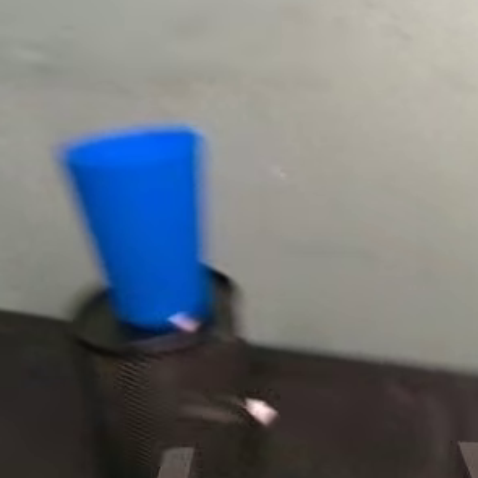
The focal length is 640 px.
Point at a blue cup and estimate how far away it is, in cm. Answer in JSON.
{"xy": [135, 177], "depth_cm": 26.0}
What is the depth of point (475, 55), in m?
0.57
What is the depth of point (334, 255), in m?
0.72
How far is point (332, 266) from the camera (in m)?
0.72
